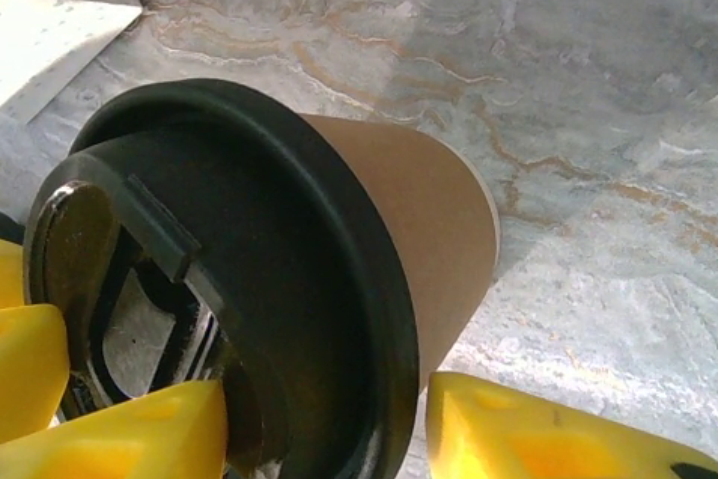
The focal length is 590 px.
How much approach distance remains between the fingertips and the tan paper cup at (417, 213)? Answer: 31 mm ahead.
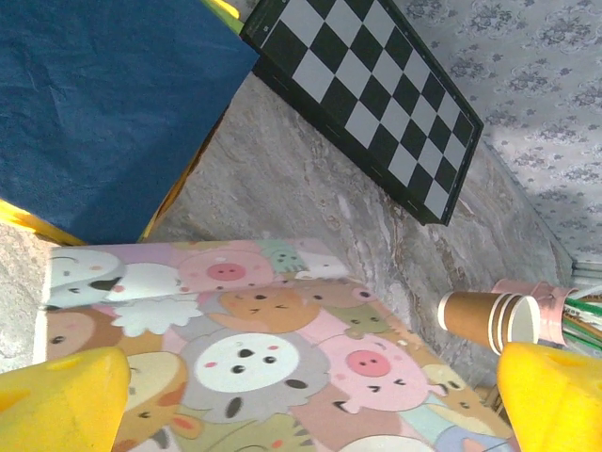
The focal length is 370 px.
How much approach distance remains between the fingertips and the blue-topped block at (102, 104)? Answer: 199 mm ahead.
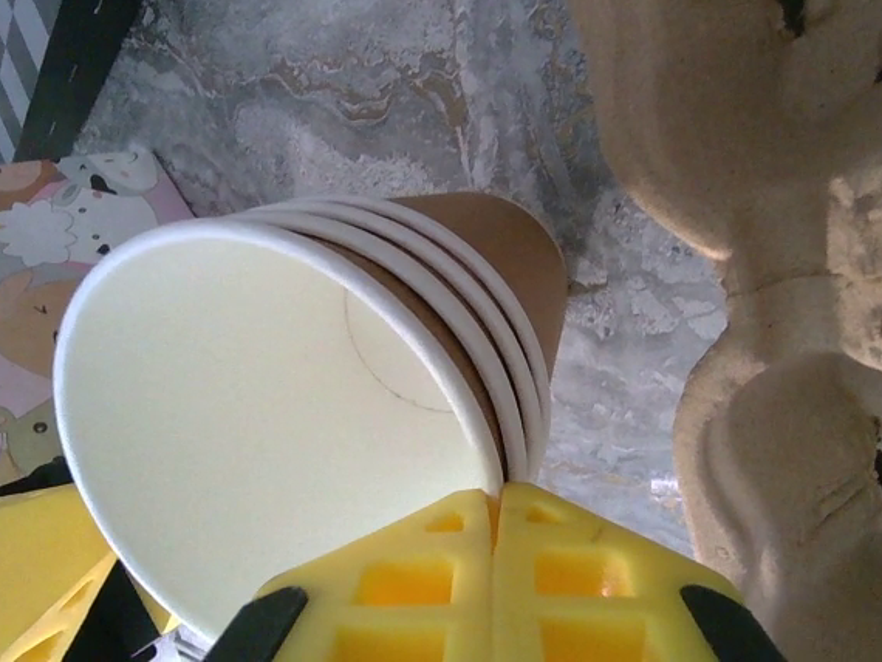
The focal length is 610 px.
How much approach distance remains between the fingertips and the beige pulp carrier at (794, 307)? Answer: 28 mm ahead.
